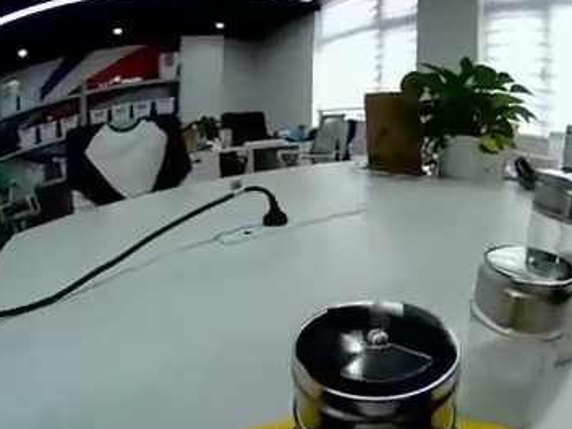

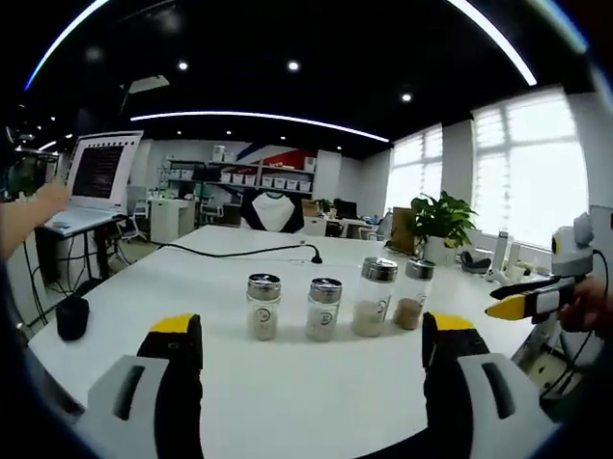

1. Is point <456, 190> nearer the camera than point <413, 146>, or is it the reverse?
Point <456, 190>
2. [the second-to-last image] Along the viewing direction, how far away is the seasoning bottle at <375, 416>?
58 millimetres
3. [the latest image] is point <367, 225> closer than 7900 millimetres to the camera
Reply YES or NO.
YES
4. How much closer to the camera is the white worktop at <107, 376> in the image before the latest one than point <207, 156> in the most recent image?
4663 millimetres
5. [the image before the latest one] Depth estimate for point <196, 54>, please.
4642 millimetres
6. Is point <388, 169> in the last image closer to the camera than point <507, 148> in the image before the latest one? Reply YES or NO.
NO
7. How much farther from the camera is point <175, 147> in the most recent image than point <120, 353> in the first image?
4342 millimetres
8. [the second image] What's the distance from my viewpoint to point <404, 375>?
183 millimetres
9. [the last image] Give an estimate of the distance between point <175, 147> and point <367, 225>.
5446 millimetres
